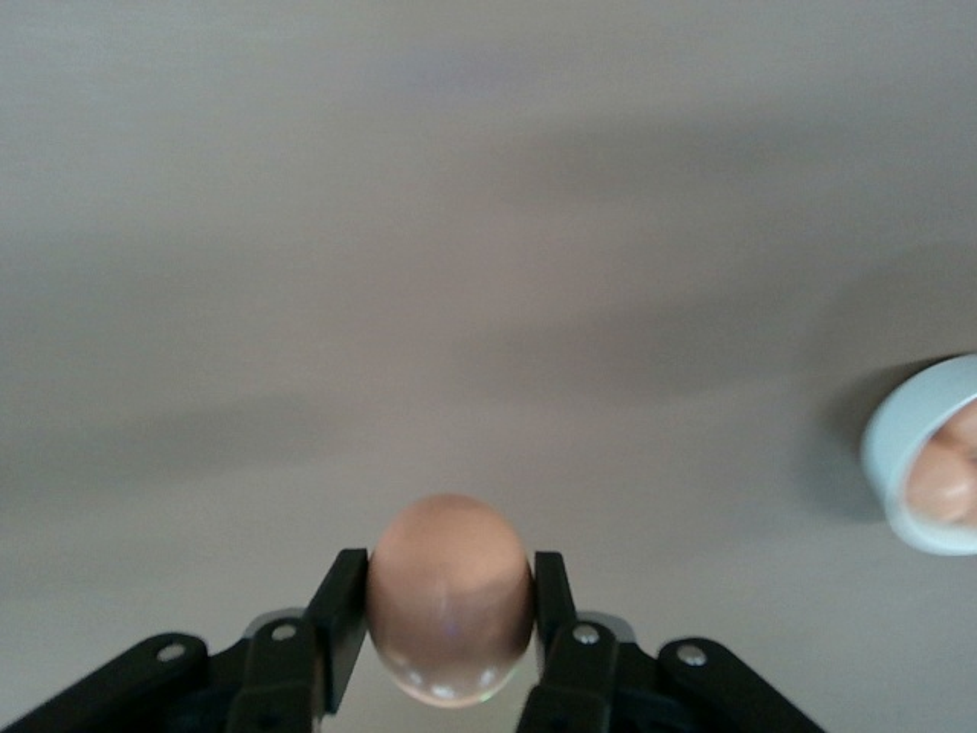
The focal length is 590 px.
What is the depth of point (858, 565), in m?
0.40
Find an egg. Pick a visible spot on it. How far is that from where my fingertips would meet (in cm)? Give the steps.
Where the fingertips would meet: at (453, 584), depth ≈ 16.4 cm
Egg: at (941, 484), depth ≈ 30.8 cm
Ahead = object depth - fingertip depth = 30.8 - 16.4 = 14.4 cm
Right of the fingertips ≈ 24.7 cm
Down from the fingertips ≈ 0.1 cm
Straight-line distance = sqrt(ahead^2 + right^2 + down^2) = sqrt(14.4^2 + 24.7^2 + 0.1^2) = 28.6 cm
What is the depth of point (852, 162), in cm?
28.2
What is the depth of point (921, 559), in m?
0.40
